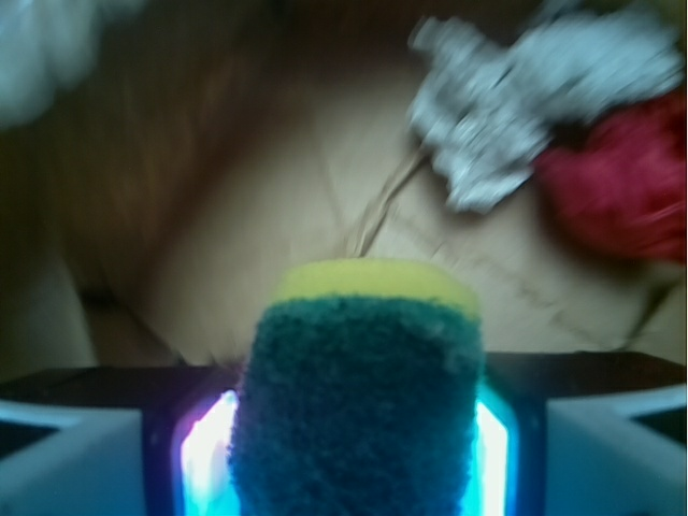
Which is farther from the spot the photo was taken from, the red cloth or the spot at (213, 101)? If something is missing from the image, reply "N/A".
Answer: The spot at (213, 101)
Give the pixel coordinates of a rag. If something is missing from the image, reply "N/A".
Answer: (516, 102)
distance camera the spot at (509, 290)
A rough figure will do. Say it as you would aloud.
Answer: One hundred thirty-five millimetres
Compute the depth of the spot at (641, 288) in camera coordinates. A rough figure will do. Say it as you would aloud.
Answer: One hundred twenty-six millimetres
